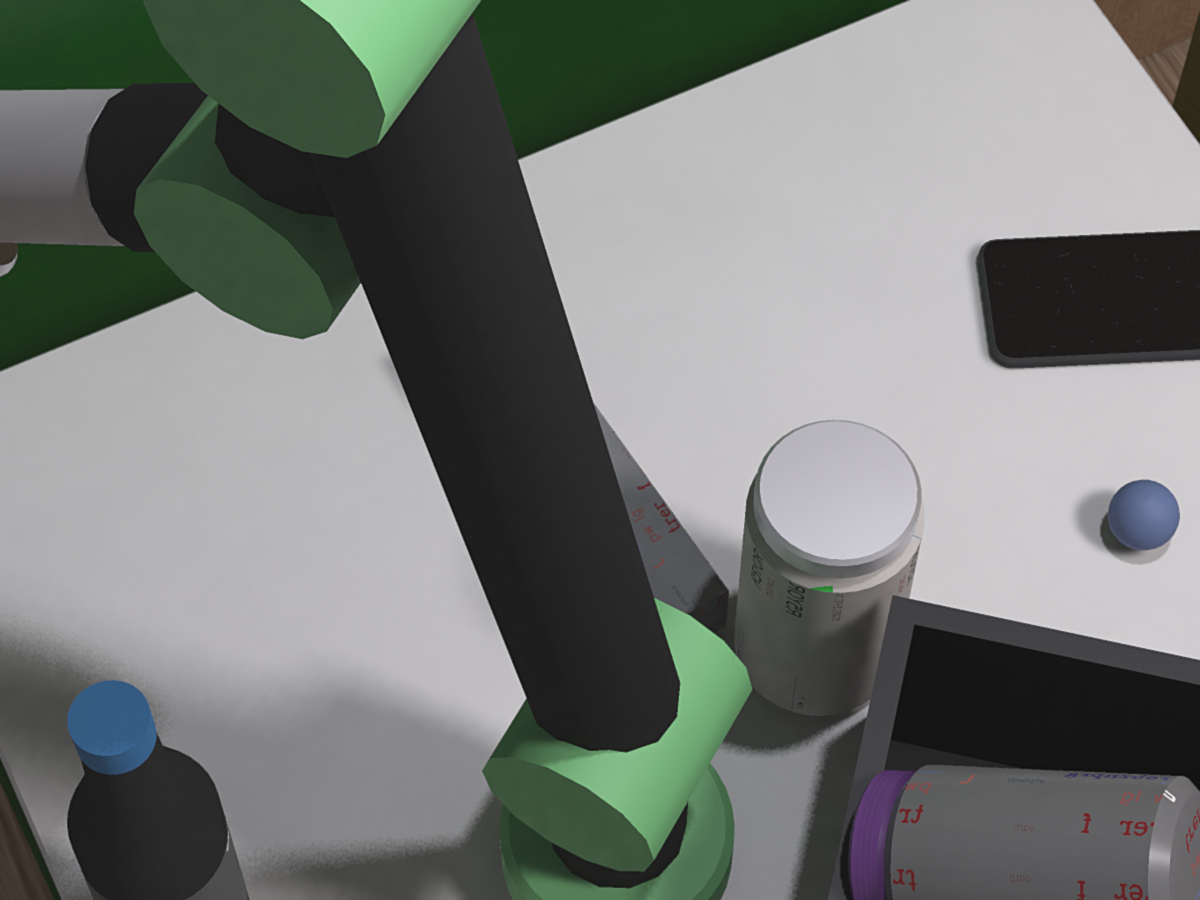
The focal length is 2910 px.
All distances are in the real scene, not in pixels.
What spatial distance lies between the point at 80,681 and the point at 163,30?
1.867 feet

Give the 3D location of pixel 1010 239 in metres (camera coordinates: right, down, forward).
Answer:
(0.201, -0.103, 1.424)

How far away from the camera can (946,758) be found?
129.4cm

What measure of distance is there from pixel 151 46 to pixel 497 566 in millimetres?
497

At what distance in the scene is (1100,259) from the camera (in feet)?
4.65

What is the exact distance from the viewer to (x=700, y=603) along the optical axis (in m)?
1.29

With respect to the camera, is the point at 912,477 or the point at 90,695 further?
the point at 912,477

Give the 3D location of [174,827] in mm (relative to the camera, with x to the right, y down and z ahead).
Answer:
(-162, 144, 1108)

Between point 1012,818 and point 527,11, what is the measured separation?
1.968 ft

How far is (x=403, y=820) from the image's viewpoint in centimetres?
128.3

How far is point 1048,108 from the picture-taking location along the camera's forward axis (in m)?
1.47

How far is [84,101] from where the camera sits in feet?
3.30

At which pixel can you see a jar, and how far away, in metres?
[825,563], 1.180 metres

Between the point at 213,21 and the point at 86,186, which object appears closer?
the point at 213,21

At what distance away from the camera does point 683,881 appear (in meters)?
1.23

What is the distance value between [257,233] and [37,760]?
445 millimetres

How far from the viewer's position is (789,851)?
127.5 cm
